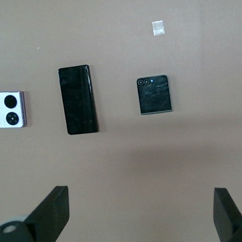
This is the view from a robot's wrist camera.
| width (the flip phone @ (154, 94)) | 7.2 centimeters. |
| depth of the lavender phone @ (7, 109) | 57.2 centimeters. |
